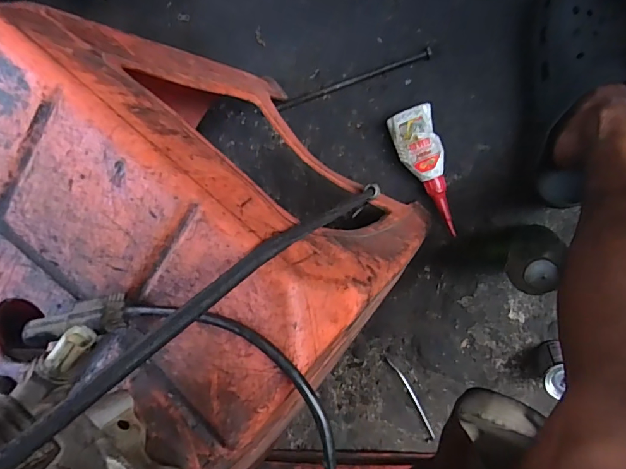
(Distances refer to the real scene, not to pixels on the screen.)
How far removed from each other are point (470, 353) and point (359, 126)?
37.3 centimetres

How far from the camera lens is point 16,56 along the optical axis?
0.23 m

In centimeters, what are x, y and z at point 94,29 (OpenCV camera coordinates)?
(-14.8, -14.1, 31.6)

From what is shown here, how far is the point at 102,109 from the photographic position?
225mm

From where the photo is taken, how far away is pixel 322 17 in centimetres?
63.9

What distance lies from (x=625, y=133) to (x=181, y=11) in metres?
0.65

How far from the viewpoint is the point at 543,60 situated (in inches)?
19.90

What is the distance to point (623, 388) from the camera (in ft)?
0.76

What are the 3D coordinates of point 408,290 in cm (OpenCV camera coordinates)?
(14.6, 8.4, 63.8)

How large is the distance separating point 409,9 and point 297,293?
0.55m

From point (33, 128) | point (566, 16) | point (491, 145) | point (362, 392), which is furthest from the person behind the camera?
point (362, 392)

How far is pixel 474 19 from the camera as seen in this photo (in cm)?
56.7

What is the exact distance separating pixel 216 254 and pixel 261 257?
0.080ft

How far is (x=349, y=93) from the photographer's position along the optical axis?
0.63 metres

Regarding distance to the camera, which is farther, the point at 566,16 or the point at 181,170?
the point at 566,16

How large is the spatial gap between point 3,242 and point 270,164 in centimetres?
44.3

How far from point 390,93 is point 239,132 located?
24.2cm

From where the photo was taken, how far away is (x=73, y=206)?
23.6cm

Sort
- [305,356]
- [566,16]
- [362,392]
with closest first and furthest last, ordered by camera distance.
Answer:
[305,356]
[566,16]
[362,392]

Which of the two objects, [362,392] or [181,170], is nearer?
[181,170]

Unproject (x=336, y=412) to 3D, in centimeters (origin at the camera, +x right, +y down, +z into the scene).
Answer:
(4.0, 28.3, 68.9)

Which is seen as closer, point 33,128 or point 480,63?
point 33,128

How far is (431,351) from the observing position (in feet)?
2.06
